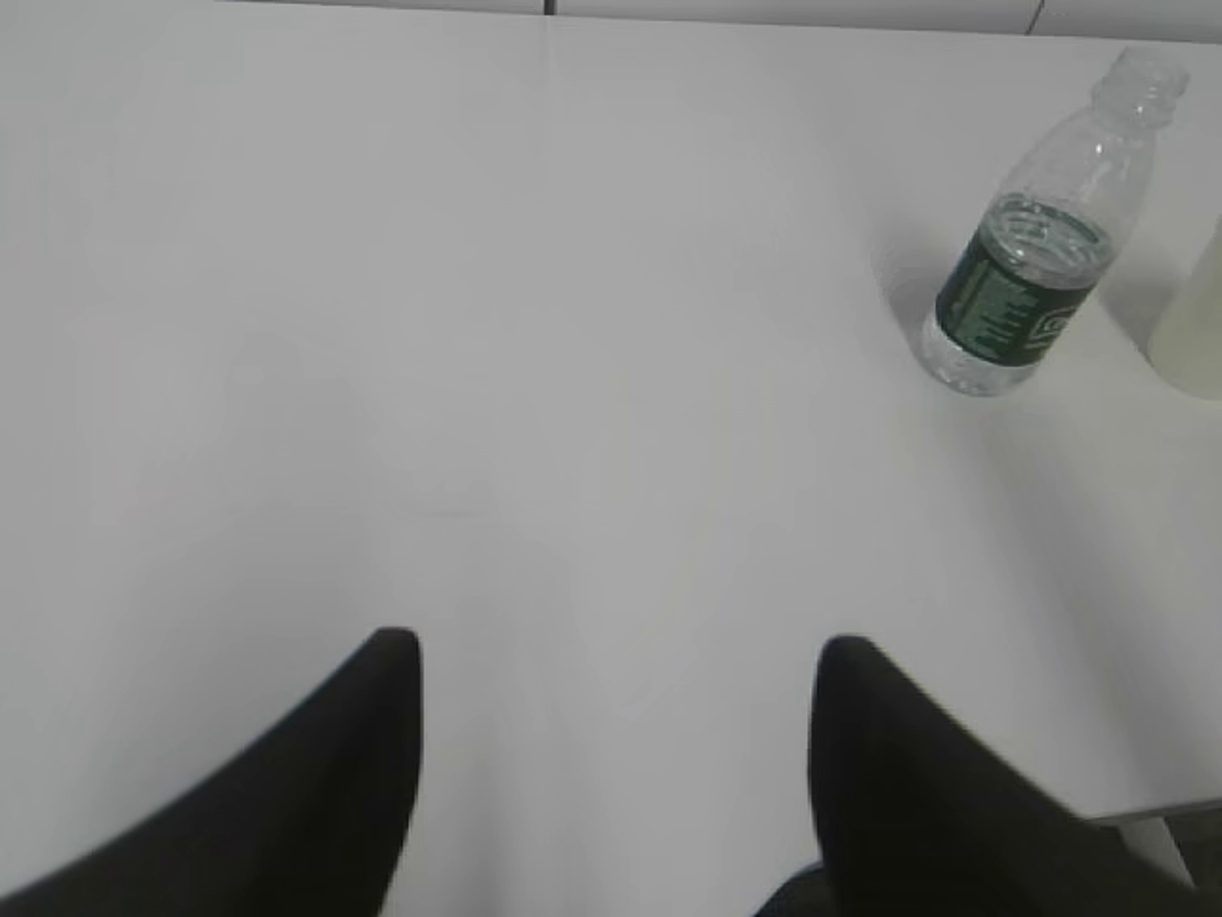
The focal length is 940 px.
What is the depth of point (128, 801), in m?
0.308
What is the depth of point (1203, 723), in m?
0.376
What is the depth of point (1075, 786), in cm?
35.3
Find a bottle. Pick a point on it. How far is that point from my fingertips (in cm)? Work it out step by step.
Where the fingertips would meet: pixel (628, 674), depth ≈ 12.0 cm
Bottle: pixel (1032, 239), depth ≈ 41.8 cm
Forward = object depth - fingertip depth = 41.8 - 12.0 = 29.8 cm
Right of the fingertips ≈ 18.4 cm
Down from the fingertips ≈ -11.5 cm
Straight-line distance = sqrt(forward^2 + right^2 + down^2) = sqrt(29.8^2 + 18.4^2 + (-11.5)^2) = 36.9 cm
